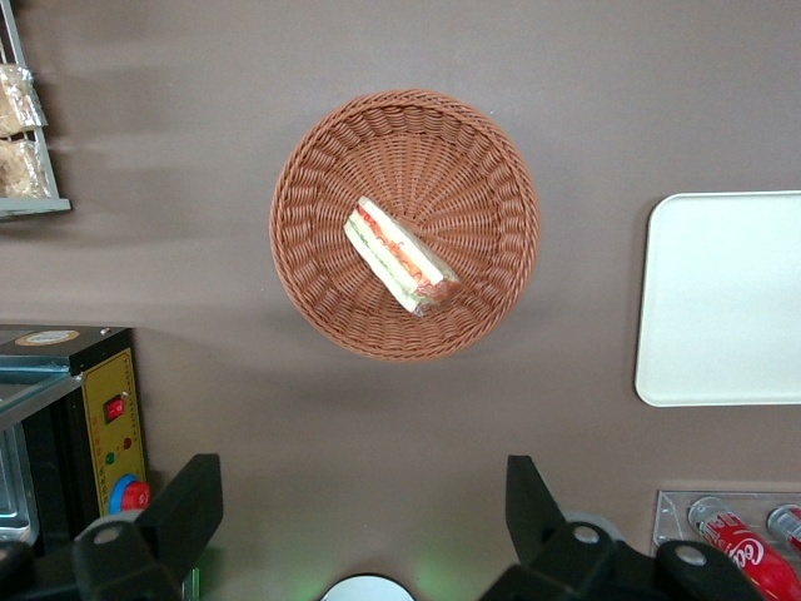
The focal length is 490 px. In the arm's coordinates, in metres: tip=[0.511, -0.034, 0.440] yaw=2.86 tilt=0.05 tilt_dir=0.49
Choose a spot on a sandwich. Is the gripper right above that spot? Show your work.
Sandwich: pixel (401, 257)
Where the gripper would land: (400, 296)
Gap right in the picture ≈ 0.002 m
Gap up in the picture ≈ 0.037 m
Picture right, in the arm's axes = (cos(yaw), sin(yaw)) = (cos(2.86), sin(2.86)) = (-0.961, 0.278)
Picture up, in the arm's axes = (-sin(yaw), cos(yaw)) = (-0.278, -0.961)
Move = gap right × picture right + gap up × picture up = 0.002 × (-0.961, 0.278) + 0.037 × (-0.278, -0.961) = (-0.012, -0.035) m
Goal = tip + move = (0.511, -0.034) + (-0.012, -0.035) = (0.499, -0.069) m
Distance to move = √((-0.012)² + (-0.035)²) = 0.037 m
Lined up (within 0.02 m)? 0.037 ≥ 0.02, so no
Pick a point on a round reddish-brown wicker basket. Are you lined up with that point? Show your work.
Round reddish-brown wicker basket: pixel (488, 164)
Where the gripper would land: (400, 296)
Gap right in the picture ≈ 0.097 m
Gap up in the picture ≈ 0.130 m
Picture right, in the arm's axes = (cos(yaw), sin(yaw)) = (cos(2.86), sin(2.86)) = (-0.961, 0.278)
Picture up, in the arm's axes = (-sin(yaw), cos(yaw)) = (-0.278, -0.961)
Move = gap right × picture right + gap up × picture up = 0.097 × (-0.961, 0.278) + 0.130 × (-0.278, -0.961) = (-0.129, -0.098) m
Goal = tip + move = (0.511, -0.034) + (-0.129, -0.098) = (0.382, -0.132) m
Distance to move = √((-0.129)² + (-0.098)²) = 0.162 m
Lined up (within 0.02 m)? 0.162 ≥ 0.02, so no
